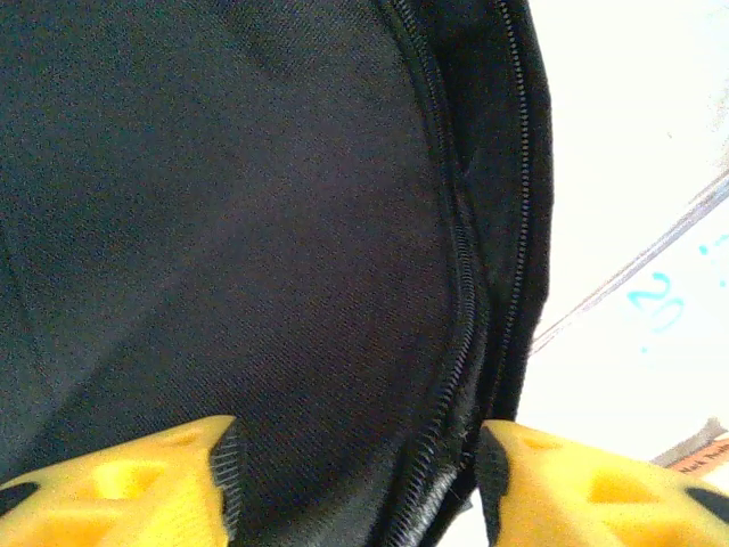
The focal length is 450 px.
the zipper at (436,107) left/right of gripper: right
wrist-cam vertical offset from the gripper axis to the zipper at (436,107) (centimeters): 6 up
end effector to the zipper at (436,107) axial (centimeters): 9
